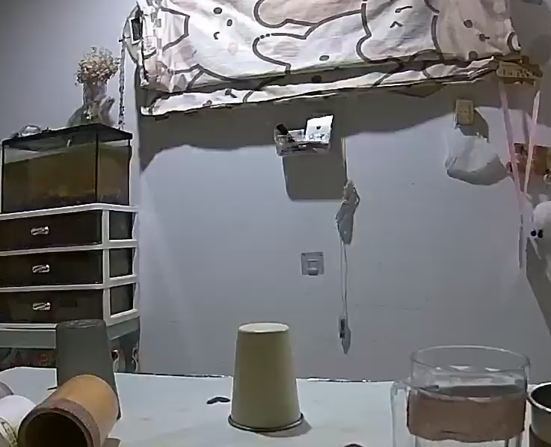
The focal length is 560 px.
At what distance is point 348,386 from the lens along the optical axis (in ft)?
2.29

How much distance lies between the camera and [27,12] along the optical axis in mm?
1562

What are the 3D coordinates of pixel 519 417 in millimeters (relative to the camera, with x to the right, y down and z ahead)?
(144, 110, 292)

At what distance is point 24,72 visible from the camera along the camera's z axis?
5.088 feet

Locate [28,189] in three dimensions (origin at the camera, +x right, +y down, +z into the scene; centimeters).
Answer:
(-62.9, -11.2, 134.0)

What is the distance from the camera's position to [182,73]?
1389 millimetres

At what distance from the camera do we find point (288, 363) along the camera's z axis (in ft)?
1.88

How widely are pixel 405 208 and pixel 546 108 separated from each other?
0.43 meters

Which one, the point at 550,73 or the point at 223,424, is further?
the point at 550,73

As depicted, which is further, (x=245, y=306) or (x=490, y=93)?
(x=245, y=306)

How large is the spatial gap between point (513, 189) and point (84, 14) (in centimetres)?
127.1

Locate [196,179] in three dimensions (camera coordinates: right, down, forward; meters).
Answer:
(-0.199, -0.117, 1.418)

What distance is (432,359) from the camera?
1.087 ft

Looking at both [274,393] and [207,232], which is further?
[207,232]

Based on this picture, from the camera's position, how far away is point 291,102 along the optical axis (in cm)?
135.5

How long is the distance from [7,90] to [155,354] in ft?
3.09

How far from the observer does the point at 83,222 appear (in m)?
1.25

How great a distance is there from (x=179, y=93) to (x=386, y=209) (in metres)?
0.59

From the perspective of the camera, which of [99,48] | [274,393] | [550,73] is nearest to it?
[274,393]

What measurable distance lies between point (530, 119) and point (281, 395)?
0.99 m

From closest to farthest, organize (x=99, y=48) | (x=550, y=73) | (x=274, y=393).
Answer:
1. (x=274, y=393)
2. (x=550, y=73)
3. (x=99, y=48)

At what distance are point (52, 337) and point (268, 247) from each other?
0.56 metres

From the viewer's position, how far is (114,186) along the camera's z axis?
53.85 inches
